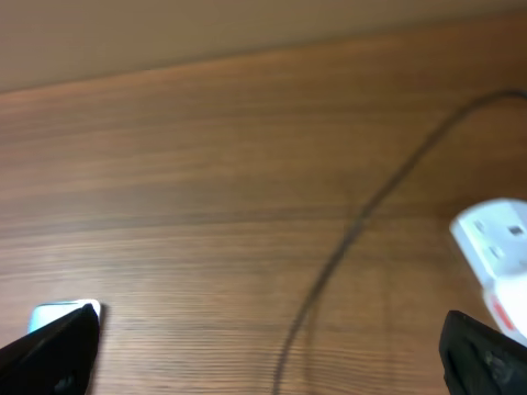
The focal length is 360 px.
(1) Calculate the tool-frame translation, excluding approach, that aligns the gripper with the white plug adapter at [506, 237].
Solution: 7.2 inches to the right; 2.8 inches down
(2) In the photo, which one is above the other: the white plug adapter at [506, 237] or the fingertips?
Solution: the white plug adapter at [506, 237]
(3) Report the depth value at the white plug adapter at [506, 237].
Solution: 10.7 inches
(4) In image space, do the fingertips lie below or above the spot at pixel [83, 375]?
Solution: above
